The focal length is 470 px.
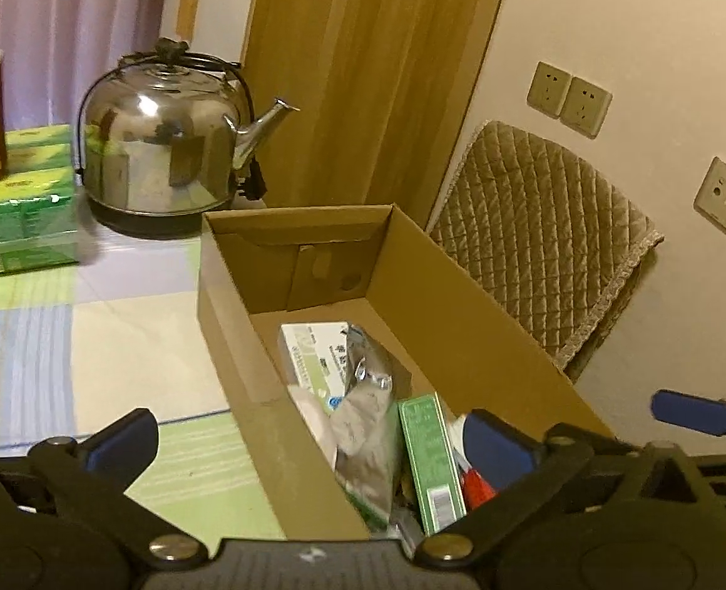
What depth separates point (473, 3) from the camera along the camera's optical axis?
775 millimetres

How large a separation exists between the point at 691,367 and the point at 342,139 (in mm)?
732

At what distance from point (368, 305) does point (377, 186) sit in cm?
44.7

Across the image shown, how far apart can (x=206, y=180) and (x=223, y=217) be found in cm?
20.3

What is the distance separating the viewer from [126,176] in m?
0.521

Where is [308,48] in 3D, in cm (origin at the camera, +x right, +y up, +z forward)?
(-7.9, 40.0, 67.9)

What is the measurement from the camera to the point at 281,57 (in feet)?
2.182

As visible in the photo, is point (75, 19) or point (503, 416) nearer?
point (503, 416)

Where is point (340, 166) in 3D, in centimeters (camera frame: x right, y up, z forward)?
(-4.1, 24.4, 86.5)

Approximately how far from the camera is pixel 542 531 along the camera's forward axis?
0.206 feet

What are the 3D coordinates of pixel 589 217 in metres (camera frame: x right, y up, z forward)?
(0.370, 0.125, 0.688)

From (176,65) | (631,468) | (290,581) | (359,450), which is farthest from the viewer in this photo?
(176,65)

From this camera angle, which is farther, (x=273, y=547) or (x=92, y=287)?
(x=92, y=287)

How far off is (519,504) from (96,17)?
1536 mm

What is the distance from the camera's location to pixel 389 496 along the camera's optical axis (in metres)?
0.299

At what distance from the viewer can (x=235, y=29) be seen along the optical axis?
65.0 centimetres

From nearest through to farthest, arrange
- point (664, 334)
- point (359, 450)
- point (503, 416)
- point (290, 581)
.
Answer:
point (290, 581)
point (359, 450)
point (503, 416)
point (664, 334)

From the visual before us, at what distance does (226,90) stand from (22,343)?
397mm

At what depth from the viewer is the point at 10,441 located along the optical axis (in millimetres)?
291

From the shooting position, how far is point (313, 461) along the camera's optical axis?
0.239 meters

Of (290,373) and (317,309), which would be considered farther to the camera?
(317,309)

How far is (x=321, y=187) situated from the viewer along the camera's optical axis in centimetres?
87.0

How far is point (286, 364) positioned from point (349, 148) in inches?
20.90
